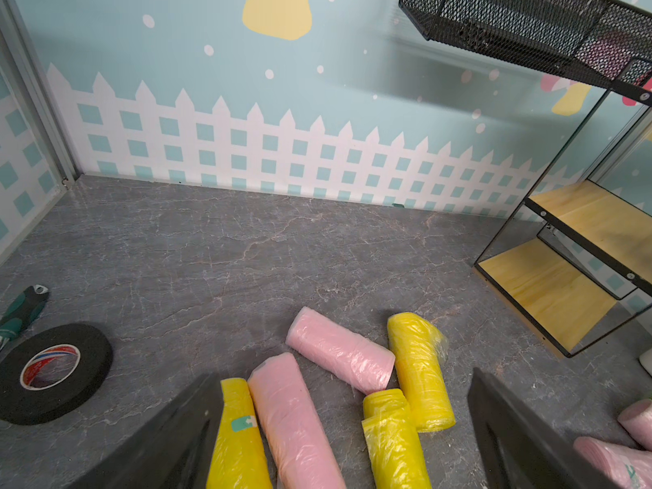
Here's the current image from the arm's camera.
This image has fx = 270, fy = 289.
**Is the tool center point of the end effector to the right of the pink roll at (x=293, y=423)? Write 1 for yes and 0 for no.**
1

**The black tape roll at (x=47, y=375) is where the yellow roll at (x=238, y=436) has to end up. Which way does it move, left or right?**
left

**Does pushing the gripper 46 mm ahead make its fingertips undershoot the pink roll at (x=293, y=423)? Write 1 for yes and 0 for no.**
1

